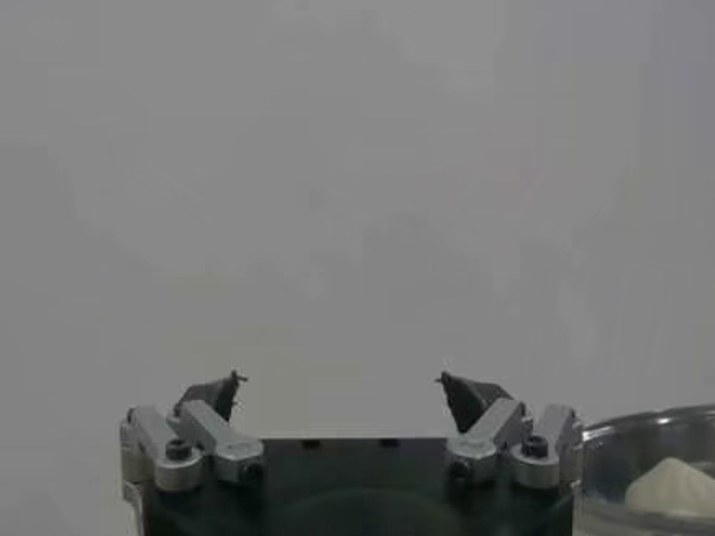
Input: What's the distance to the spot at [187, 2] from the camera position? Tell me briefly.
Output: Looks like 25.8 inches.
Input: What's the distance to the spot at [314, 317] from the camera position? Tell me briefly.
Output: About 26.2 inches.
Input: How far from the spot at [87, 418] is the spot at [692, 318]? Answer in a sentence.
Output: It's about 30.3 inches.
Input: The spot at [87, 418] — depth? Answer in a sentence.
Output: Its depth is about 25.1 inches.
